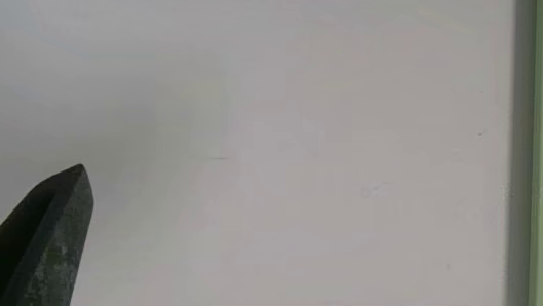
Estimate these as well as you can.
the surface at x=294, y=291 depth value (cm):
29.2
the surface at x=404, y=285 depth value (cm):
29.6
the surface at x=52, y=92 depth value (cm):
30.4
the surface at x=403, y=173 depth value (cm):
30.7
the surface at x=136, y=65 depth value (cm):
30.9
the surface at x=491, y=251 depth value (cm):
30.2
